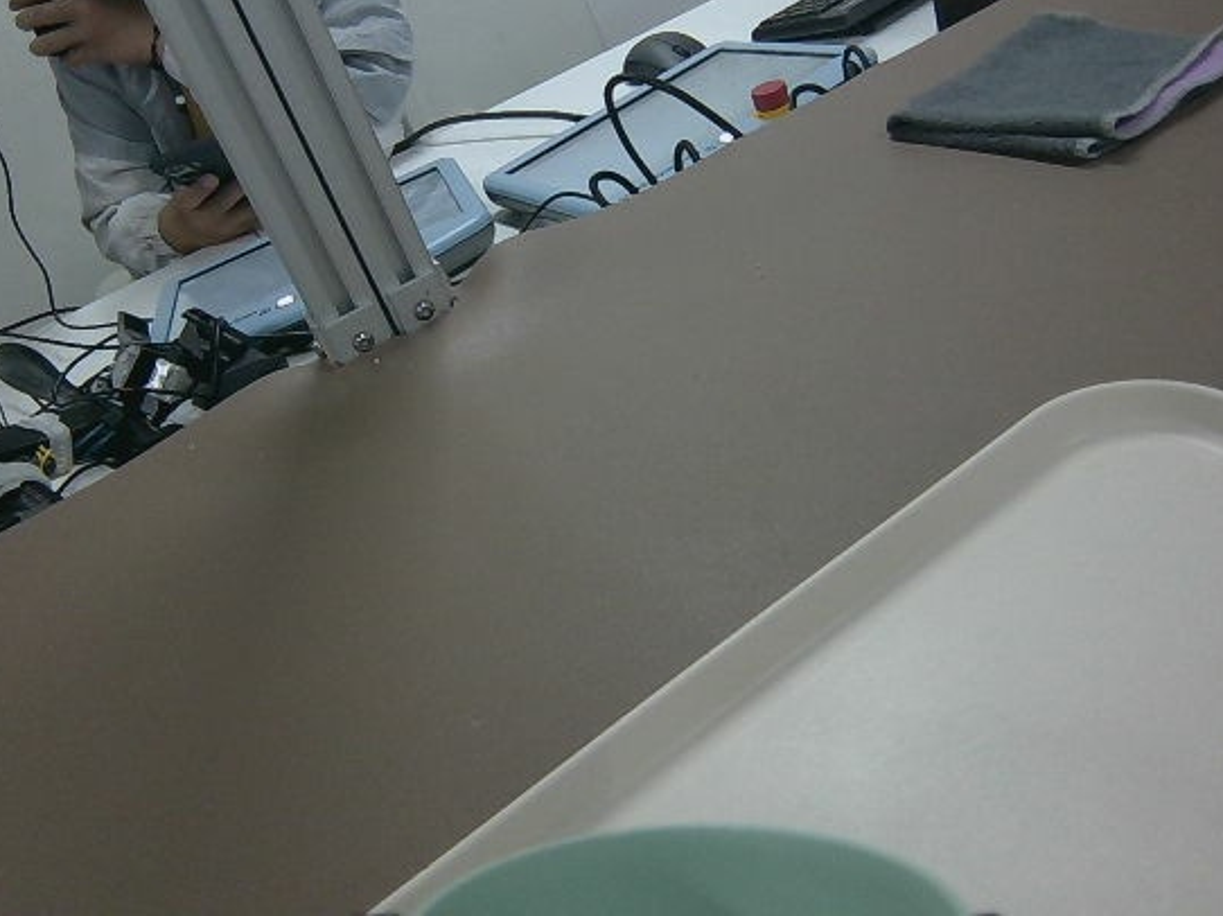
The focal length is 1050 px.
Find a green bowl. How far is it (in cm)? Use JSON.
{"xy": [684, 869], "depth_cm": 22.7}
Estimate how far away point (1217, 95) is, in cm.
45.9
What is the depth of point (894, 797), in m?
0.230
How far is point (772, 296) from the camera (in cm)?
43.7
